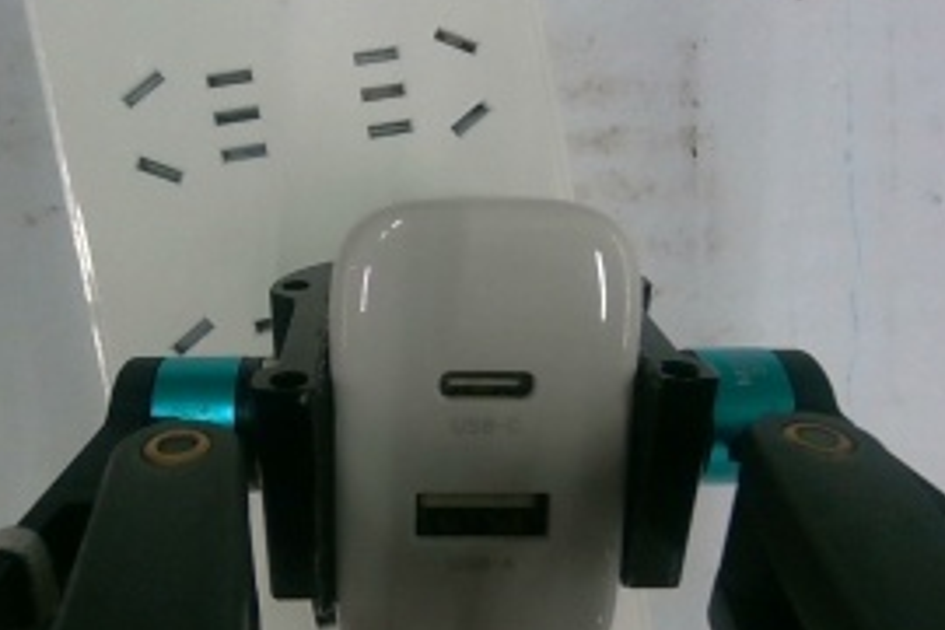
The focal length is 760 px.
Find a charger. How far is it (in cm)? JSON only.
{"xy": [481, 456], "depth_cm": 8.9}
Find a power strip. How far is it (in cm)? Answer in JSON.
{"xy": [295, 141], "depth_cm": 12.9}
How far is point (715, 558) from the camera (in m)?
0.171
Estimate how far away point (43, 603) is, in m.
0.069
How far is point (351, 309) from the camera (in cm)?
8.8
